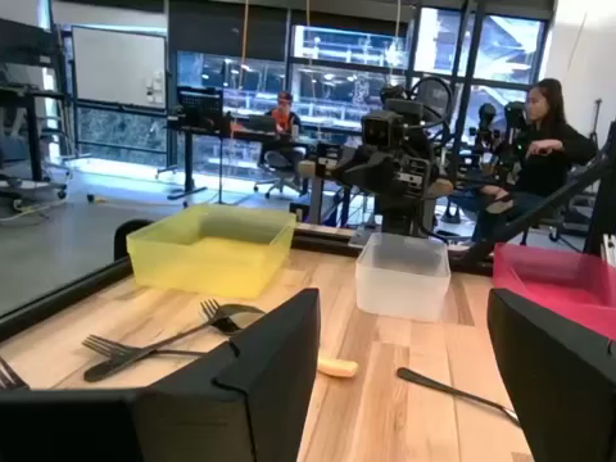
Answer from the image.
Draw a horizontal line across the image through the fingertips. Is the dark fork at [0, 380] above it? no
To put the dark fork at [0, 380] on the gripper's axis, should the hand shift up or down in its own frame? down
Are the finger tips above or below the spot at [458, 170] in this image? below
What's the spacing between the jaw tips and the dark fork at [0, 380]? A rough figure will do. 41 cm
